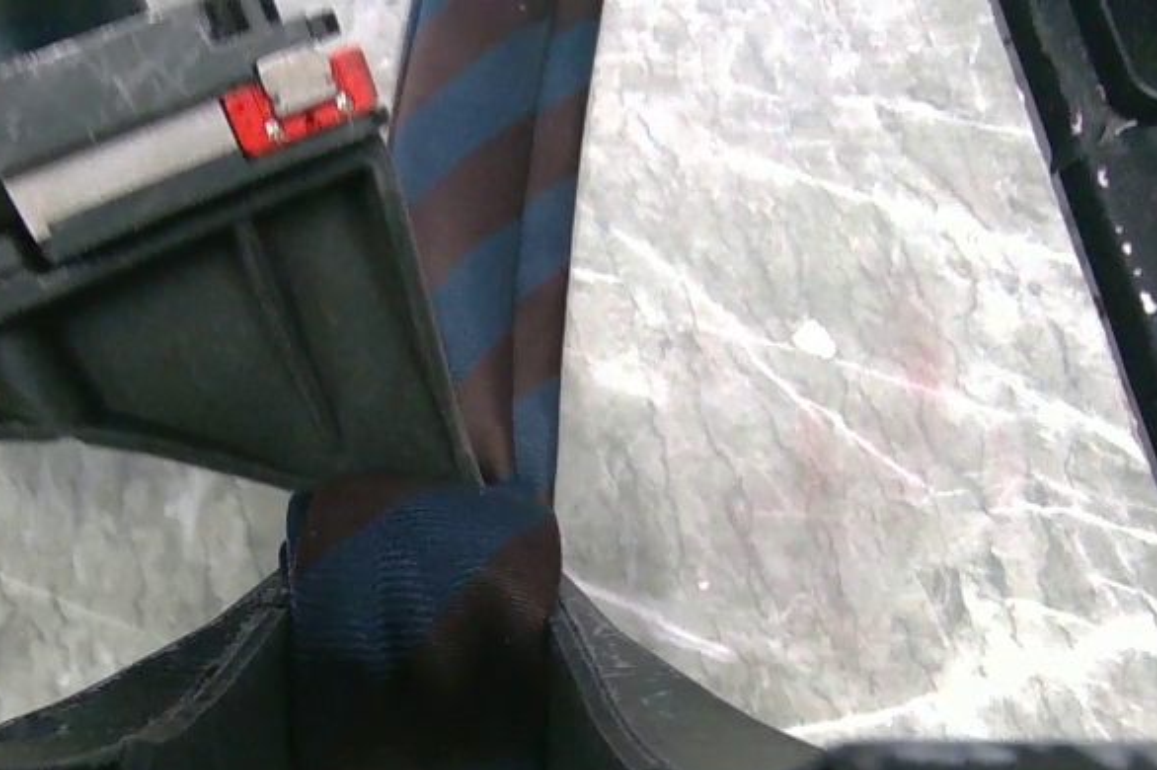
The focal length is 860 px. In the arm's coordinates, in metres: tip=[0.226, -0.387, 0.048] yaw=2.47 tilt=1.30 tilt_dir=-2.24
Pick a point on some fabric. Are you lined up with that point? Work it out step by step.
Fabric: pixel (419, 561)
Where the gripper would land if lowered vertically: (426, 579)
Gap right in the picture: about 0.001 m
Gap up in the picture: about -0.004 m
Picture right, in the arm's axes = (cos(yaw), sin(yaw)) = (cos(2.47), sin(2.47)) = (-0.783, 0.622)
Picture up, in the arm's axes = (-sin(yaw), cos(yaw)) = (-0.622, -0.783)
Move = gap right * picture right + gap up * picture up = 0.001 * (-0.783, 0.622) + (-0.004) * (-0.622, -0.783) = (0.002, 0.004) m
New position = tip + move = (0.226, -0.387) + (0.002, 0.004) = (0.228, -0.383) m
Distance to move = sqrt(0.002^2 + 0.004^2) = 0.004 m
Lined up (within 0.02 m)? 0.004 < 0.02, so yes
